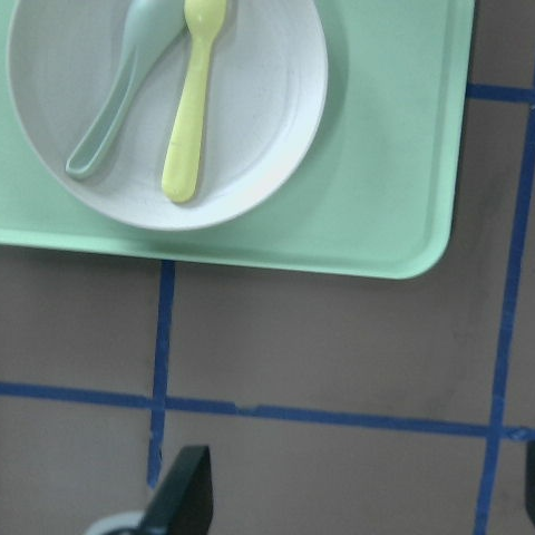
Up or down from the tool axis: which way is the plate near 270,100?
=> up
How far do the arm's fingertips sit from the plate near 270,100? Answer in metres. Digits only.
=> 0.259
